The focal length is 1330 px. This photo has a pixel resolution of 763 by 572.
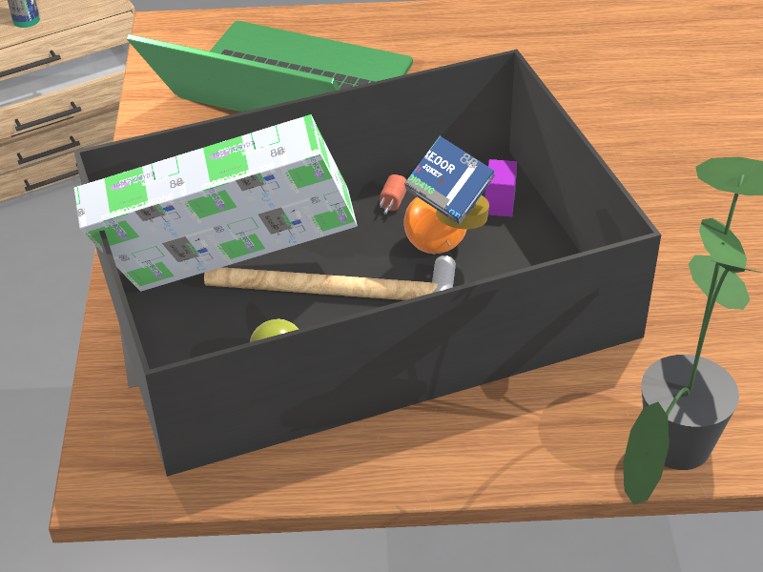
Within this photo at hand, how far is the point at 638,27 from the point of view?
2125mm

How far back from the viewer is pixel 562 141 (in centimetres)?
170.9

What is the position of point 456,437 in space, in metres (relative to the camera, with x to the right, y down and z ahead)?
(0.086, 0.174, 1.530)

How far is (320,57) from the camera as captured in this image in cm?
206.0

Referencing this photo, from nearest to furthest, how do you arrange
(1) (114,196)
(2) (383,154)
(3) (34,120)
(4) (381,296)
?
(1) (114,196) < (4) (381,296) < (2) (383,154) < (3) (34,120)

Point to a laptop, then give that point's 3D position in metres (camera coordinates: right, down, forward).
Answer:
[262, 79], at (-0.162, -0.281, 1.816)

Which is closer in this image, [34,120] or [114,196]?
[114,196]

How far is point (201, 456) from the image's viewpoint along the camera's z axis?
1.50m

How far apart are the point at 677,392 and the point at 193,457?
0.54 metres

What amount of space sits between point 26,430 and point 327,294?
3.988ft

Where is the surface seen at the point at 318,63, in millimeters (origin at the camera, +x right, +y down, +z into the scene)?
(-98, -343, 2049)

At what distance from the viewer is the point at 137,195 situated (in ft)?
5.01

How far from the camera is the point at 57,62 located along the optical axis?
301.9 centimetres

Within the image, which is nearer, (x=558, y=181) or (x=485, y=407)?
(x=485, y=407)

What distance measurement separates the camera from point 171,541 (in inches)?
97.57

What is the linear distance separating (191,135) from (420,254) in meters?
0.33

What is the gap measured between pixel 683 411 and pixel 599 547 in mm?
1082

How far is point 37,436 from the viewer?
105.01 inches

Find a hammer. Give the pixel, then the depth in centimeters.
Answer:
(334,282), 167.9 centimeters
